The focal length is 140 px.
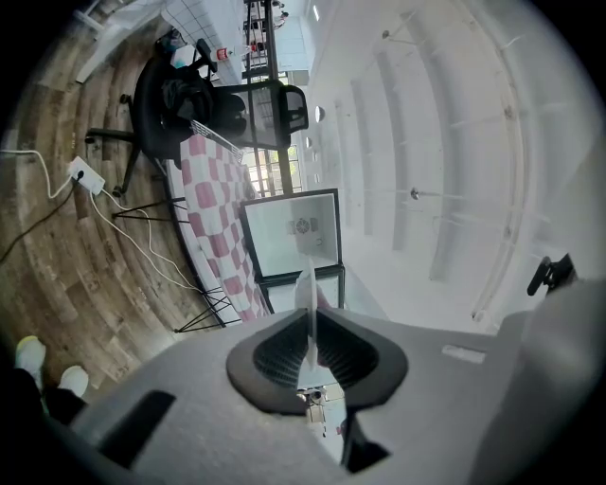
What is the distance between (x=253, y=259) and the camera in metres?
0.749

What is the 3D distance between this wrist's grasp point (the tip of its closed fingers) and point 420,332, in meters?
0.076

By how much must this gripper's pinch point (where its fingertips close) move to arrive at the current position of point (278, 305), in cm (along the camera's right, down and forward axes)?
(-16.3, 32.0, 66.8)

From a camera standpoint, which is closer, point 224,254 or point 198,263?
point 224,254

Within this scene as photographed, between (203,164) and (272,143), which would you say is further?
(272,143)

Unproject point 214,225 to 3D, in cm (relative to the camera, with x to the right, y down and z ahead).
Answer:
(-32.8, -5.5, 46.2)

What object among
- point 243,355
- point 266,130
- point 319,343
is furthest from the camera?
point 266,130

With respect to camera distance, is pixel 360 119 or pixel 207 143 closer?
pixel 207 143

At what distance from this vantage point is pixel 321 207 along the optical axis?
0.896 metres

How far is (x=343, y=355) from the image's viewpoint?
75mm

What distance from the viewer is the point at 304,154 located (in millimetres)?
4827

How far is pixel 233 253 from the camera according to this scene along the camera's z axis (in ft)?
1.835

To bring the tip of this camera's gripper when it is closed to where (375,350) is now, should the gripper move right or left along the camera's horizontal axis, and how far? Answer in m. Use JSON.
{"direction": "right", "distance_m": 0.025}

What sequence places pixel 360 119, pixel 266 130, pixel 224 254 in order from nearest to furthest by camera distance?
1. pixel 224 254
2. pixel 266 130
3. pixel 360 119

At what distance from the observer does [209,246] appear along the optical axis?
0.479 m

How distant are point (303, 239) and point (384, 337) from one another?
35.89 inches

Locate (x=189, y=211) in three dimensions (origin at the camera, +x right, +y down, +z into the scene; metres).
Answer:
(-0.413, -0.105, 0.423)

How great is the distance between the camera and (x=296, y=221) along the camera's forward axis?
36.31 inches

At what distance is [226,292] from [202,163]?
0.508 m

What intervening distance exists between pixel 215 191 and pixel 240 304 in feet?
1.604

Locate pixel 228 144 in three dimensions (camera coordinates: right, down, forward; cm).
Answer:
(-40.0, -50.4, 60.7)

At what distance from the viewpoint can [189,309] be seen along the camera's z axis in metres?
1.012

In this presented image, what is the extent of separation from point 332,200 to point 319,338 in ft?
2.196

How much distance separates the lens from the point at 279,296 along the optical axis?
760mm

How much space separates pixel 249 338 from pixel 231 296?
0.606 metres

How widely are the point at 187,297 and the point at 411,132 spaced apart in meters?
4.674

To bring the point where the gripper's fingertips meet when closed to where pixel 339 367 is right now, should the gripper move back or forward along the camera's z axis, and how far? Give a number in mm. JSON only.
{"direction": "back", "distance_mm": 32}
